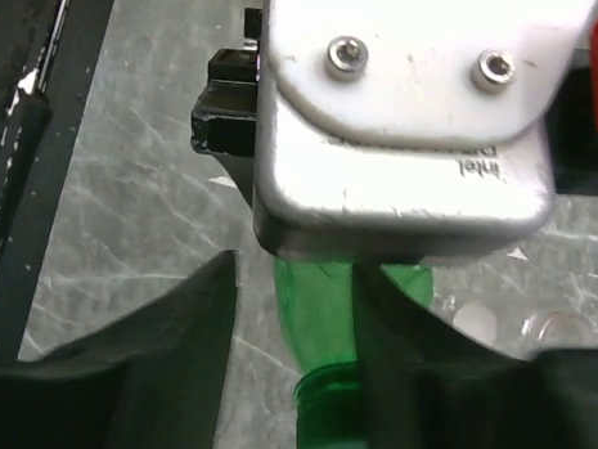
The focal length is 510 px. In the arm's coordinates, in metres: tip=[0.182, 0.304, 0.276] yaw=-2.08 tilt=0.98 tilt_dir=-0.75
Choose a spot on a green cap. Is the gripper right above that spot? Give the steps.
Green cap: at (333, 443)
Going straight down, the gripper lands at: (292, 264)
Error right in the picture: about 0.002 m
Error up in the picture: about -0.041 m
Picture right, in the arm's axes = (cos(yaw), sin(yaw)) = (cos(-2.08), sin(-2.08)) = (-0.487, -0.873)
Picture up, in the arm's axes = (-sin(yaw), cos(yaw)) = (0.873, -0.487)
Move = error right * picture right + error up * picture up = 0.002 * (-0.487, -0.873) + (-0.041) * (0.873, -0.487) = (-0.037, 0.018) m
Goal = tip + move = (0.182, 0.304) + (-0.037, 0.018) = (0.145, 0.322) m
Distance to move = sqrt((-0.037)^2 + 0.018^2) = 0.041 m
Lined up (within 0.02 m)? 0.041 >= 0.02, so no
